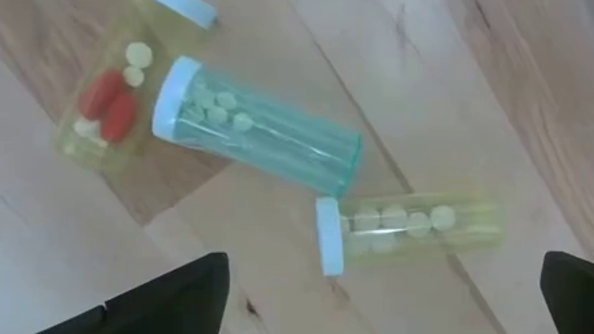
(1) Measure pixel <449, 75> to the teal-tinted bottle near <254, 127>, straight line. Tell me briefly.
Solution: Straight-line distance, pixel <449, 75> to the teal-tinted bottle near <254, 127>: 72 millimeters.
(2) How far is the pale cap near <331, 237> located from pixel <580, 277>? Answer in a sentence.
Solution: The actual distance between the pale cap near <331, 237> and pixel <580, 277> is close to 71 millimeters.
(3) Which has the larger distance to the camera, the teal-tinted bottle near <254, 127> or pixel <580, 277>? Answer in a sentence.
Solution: As for the teal-tinted bottle near <254, 127> and pixel <580, 277>, the farther away is the teal-tinted bottle near <254, 127>.
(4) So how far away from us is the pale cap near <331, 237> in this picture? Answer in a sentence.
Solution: From the lens, the pale cap near <331, 237> is about 136 millimeters away.
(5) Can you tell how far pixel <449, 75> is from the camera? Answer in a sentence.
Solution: The estimated depth of pixel <449, 75> from the camera is 151 millimeters.
